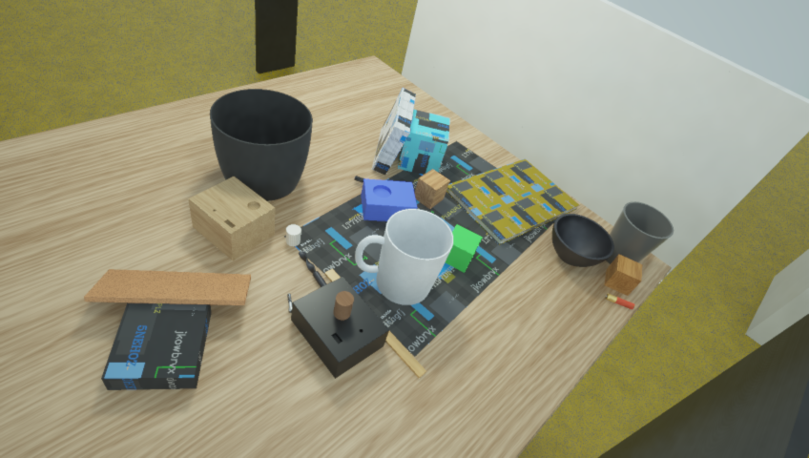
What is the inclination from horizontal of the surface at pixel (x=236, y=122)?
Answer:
85°
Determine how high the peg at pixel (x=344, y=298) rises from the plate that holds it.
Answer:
3.0 cm
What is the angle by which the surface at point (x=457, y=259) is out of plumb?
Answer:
0°
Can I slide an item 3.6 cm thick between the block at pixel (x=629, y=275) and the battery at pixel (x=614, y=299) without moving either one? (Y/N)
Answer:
N
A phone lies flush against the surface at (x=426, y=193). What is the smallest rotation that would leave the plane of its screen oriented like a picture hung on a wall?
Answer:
0°
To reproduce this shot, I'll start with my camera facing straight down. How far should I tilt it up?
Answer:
46°
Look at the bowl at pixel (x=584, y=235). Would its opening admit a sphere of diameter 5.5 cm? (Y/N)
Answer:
Y
